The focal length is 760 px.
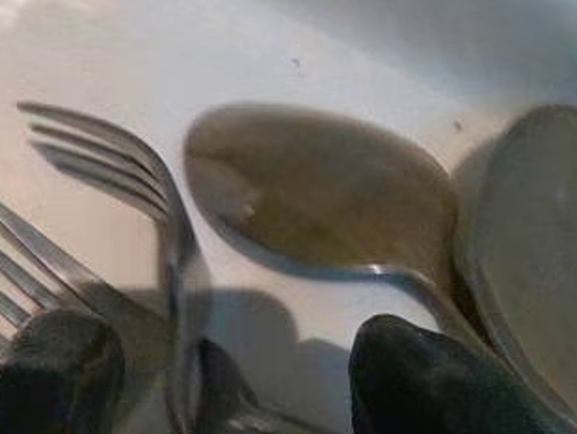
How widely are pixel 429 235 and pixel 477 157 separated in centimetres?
2.2

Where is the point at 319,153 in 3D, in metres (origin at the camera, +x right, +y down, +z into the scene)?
(0.006, -0.013, 0.159)

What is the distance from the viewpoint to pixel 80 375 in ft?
0.250

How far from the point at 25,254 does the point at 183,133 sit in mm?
45

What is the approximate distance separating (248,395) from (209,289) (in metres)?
0.025

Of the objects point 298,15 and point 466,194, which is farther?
point 298,15

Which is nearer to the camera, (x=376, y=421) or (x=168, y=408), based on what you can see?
(x=376, y=421)

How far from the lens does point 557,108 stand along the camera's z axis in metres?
0.152

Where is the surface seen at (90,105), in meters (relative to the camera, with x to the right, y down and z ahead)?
(-0.048, -0.027, 0.179)

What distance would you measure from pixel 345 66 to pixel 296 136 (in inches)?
0.97

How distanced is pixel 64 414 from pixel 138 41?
5.58 inches

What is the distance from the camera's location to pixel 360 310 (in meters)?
0.137

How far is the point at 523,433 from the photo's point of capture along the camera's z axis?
0.072m

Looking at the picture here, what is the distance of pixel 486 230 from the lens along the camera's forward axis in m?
0.138

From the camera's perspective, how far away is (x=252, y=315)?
0.446ft

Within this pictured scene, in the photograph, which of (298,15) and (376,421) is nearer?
(376,421)

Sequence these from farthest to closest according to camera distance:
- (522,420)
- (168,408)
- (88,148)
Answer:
(88,148) → (168,408) → (522,420)

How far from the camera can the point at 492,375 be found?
8.3 cm

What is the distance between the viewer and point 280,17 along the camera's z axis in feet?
0.628

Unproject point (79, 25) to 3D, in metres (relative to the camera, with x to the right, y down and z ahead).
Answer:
(-0.057, -0.052, 0.202)

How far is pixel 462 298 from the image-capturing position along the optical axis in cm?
13.5

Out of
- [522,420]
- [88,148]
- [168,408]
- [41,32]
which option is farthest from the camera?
[41,32]
